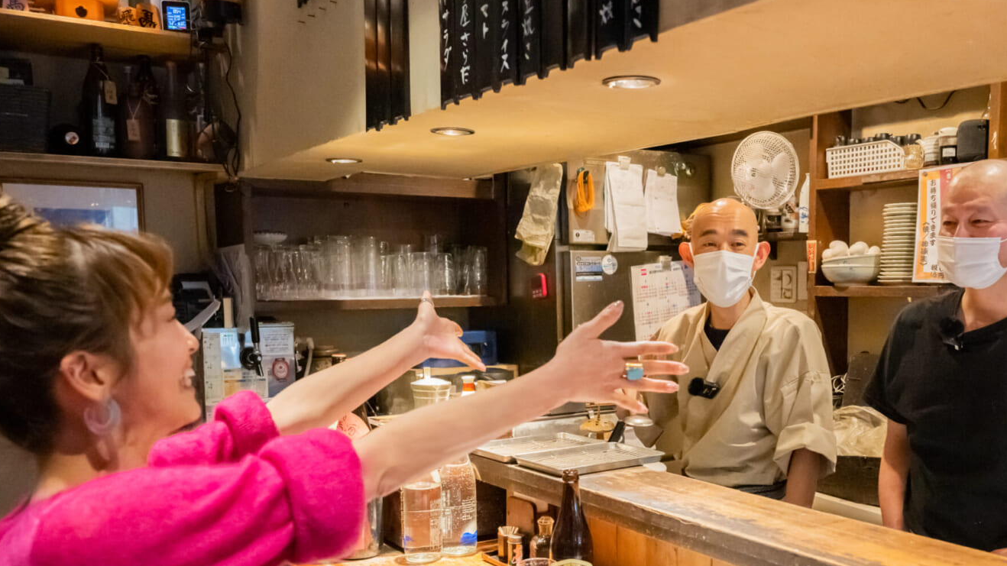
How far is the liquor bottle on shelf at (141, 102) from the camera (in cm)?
343.6
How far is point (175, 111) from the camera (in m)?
3.465
